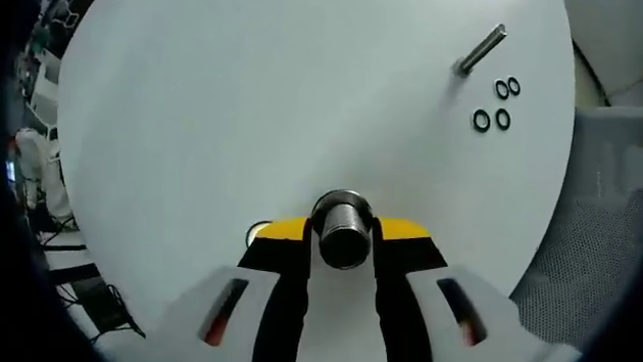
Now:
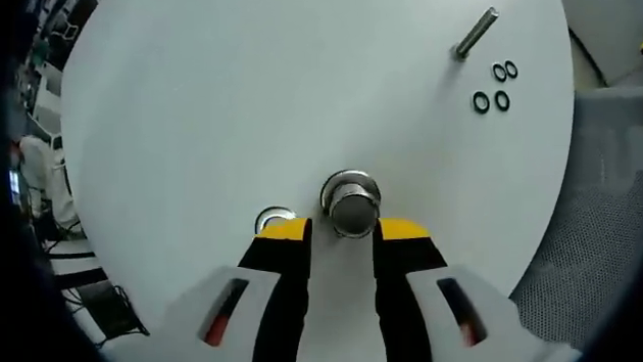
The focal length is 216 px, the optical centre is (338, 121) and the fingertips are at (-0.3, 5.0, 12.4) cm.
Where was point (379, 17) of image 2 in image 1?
[382, 25]
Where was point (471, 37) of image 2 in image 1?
[476, 53]
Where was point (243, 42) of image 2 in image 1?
[241, 43]
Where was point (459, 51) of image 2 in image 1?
[463, 66]
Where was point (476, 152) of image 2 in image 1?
[473, 171]
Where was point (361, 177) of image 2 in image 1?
[354, 197]
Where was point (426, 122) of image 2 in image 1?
[424, 138]
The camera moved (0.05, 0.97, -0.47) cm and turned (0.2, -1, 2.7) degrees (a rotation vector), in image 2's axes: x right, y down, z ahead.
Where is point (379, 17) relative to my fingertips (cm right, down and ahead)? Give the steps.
Match in image 1: (382, 25)
Lens distortion: small
With the camera's turn undone = (382, 25) rotated by (-0.2, 1, -2.7) degrees = (381, 24)
Shift in y = 24 - 17 = 7 px, too small to triangulate
Depth ~ 17.3 cm
Right of the camera ~ 3.6 cm
Down from the camera ~ -9.1 cm
Offset = (right, down, depth) - fingertips = (3.6, -9.1, 17.3) - (-0.3, 5.0, 12.4) = (3.9, -14.1, 4.9) cm
If I closed now, would that point be between the fingertips? no
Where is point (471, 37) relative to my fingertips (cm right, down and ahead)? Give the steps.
Match in image 1: (476, 53)
Lens distortion: too large to triangulate
Depth ~ 13.3 cm
Right of the camera ~ 10.1 cm
Down from the camera ~ -6.4 cm
Offset = (right, down, depth) - fingertips = (10.1, -6.4, 13.3) - (-0.3, 5.0, 12.4) = (10.4, -11.4, 0.9) cm
If I closed now, would that point be between the fingertips? no
